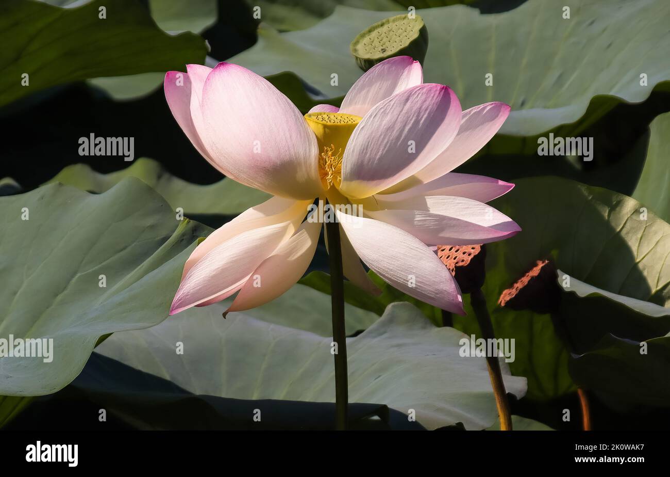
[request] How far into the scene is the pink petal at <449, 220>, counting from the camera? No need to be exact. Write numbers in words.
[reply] Sixty-five centimetres
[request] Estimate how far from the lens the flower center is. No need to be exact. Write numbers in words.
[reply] Sixty-eight centimetres
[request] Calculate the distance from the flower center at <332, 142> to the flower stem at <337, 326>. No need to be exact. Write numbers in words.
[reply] Thirteen centimetres
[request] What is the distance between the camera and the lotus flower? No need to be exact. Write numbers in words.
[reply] Sixty-eight centimetres
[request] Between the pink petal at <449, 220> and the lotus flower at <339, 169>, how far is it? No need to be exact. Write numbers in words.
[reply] Eight centimetres
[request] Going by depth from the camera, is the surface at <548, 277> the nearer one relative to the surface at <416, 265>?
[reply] No
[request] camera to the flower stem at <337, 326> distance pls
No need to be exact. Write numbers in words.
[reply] Sixty-four centimetres
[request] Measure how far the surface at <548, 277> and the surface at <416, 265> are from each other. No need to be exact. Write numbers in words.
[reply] Forty-three centimetres
